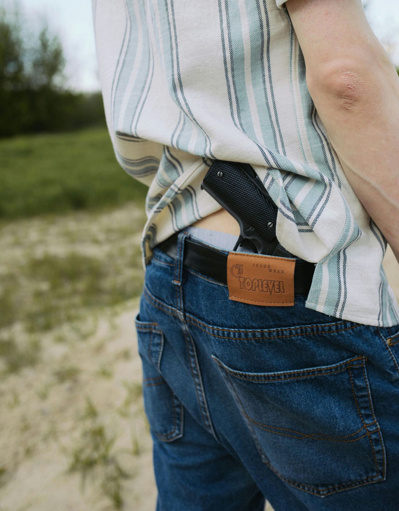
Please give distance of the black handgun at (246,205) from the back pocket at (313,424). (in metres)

About 0.244 m

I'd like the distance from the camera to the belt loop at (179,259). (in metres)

About 0.640 m

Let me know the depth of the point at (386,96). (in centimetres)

About 53.5 cm

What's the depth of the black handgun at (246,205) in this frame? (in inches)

About 23.4 in

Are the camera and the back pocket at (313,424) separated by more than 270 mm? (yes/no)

Yes

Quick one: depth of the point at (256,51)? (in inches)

About 22.1 in

